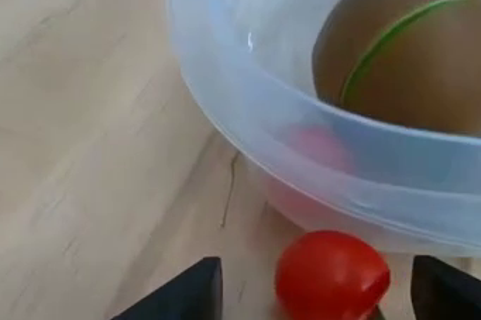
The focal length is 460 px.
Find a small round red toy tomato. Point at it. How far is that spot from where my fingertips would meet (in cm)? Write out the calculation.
Where the fingertips would meet: pixel (324, 275), depth ≈ 10.9 cm
Small round red toy tomato: pixel (333, 285), depth ≈ 9.9 cm
Forward = object depth − fingertip depth = 9.9 − 10.9 = -1.0 cm
Right of the fingertips ≈ 0.1 cm
Down from the fingertips ≈ 0.1 cm
Distance = √(forward² + right² + down²) = √((-1.0)² + 0.1² + 0.1²) = 1.0 cm
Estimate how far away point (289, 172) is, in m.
0.101
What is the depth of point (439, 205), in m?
0.092
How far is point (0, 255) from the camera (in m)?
0.114
